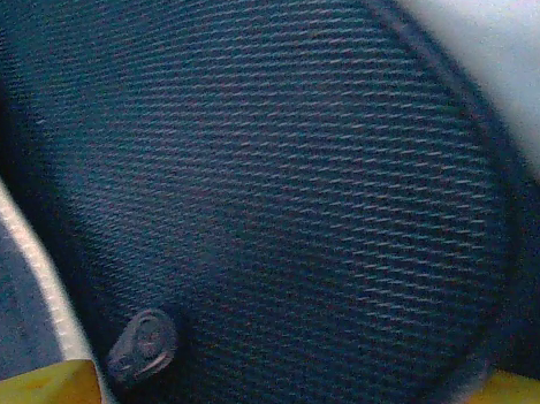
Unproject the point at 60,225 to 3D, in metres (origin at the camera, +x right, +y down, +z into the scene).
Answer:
(-0.057, 0.006, 0.120)

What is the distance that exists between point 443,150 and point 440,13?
1.37 inches

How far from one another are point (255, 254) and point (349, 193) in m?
0.023

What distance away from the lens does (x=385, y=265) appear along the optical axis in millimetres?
80

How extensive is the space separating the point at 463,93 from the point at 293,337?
2.14 inches

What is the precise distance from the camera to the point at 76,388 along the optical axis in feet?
0.264

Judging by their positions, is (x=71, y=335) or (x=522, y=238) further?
(x=71, y=335)

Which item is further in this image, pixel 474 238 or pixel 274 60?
pixel 274 60

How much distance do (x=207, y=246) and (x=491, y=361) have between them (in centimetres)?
5.7

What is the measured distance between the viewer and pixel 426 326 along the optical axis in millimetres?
75

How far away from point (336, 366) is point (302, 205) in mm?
31

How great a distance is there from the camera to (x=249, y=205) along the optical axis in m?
0.094

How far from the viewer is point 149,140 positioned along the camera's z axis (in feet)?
0.364

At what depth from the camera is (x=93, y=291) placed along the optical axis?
0.109 m

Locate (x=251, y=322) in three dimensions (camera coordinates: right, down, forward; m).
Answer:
(-0.004, 0.024, 0.089)

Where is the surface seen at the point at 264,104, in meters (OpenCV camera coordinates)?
(-0.001, -0.021, 0.099)

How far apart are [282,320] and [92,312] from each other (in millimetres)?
50

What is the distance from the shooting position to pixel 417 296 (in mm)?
77

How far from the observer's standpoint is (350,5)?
0.310ft

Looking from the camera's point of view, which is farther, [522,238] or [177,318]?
[177,318]

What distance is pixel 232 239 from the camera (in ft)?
0.310
